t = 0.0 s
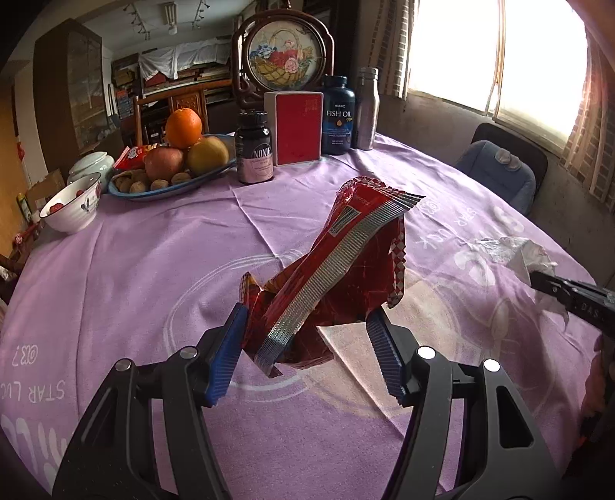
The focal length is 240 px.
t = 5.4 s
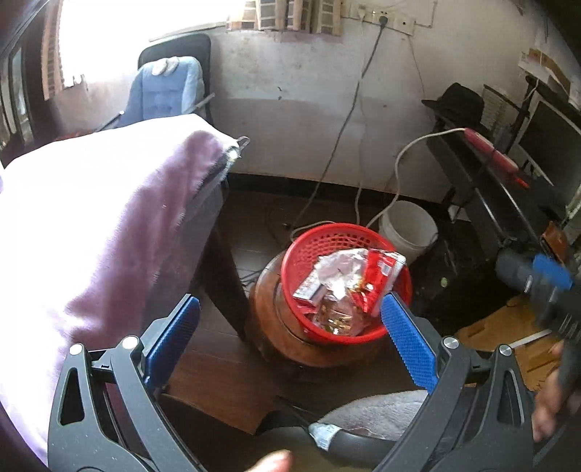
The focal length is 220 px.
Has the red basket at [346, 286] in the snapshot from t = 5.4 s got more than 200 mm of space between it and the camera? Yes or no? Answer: yes
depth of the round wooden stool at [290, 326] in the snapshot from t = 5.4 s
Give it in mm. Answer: Close to 447 mm.
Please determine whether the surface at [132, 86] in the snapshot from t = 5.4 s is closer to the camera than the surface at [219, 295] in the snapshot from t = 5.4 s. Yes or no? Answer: no
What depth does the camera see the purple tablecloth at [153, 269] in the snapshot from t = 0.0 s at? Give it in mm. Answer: 216 mm from the camera.
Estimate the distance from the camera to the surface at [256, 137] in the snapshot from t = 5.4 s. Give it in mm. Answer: Its depth is about 1009 mm.
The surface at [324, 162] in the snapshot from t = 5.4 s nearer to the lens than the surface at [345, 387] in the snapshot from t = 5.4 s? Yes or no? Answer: no
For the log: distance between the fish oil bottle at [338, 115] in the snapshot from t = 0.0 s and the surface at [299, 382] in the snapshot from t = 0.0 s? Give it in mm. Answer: 471 mm
